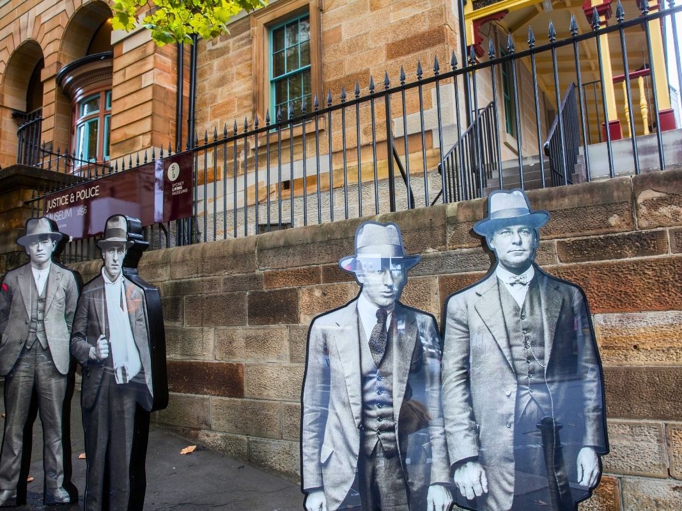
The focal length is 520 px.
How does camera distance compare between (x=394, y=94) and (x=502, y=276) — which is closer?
(x=502, y=276)

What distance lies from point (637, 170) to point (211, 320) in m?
3.79

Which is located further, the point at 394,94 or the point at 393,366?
the point at 394,94

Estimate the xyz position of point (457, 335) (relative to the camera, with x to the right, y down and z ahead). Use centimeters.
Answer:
(78, 53, 343)

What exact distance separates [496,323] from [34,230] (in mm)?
3818

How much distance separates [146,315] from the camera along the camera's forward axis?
3978mm

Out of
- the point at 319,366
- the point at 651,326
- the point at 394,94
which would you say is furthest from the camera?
the point at 394,94

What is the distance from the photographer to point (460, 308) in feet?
11.3

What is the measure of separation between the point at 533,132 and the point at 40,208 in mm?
9835

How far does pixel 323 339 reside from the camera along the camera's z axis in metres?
3.78

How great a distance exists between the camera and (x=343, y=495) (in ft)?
11.4

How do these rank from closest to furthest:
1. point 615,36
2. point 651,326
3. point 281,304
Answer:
point 651,326 → point 281,304 → point 615,36

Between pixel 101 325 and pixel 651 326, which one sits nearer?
pixel 651 326

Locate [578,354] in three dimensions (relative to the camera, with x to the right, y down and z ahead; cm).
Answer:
(144, 60, 311)

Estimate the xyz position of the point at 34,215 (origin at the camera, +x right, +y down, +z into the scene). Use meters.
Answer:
(-4.36, -0.57, 7.51)

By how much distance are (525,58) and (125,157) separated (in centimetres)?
903

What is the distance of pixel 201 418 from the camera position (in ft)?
16.4

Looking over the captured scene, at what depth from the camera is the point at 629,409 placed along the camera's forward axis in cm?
304

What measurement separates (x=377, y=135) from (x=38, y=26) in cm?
1137

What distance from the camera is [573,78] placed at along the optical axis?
42.3 ft

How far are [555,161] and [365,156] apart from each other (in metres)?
3.04

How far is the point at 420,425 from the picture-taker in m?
3.39

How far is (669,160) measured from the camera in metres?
6.27
